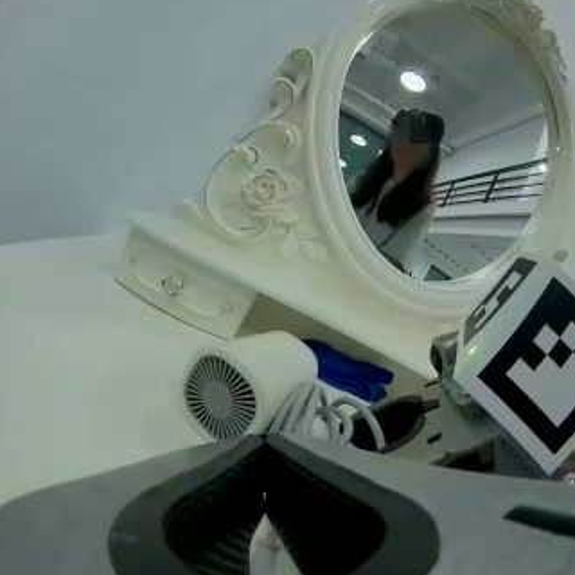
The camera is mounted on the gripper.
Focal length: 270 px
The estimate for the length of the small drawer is 17 cm.
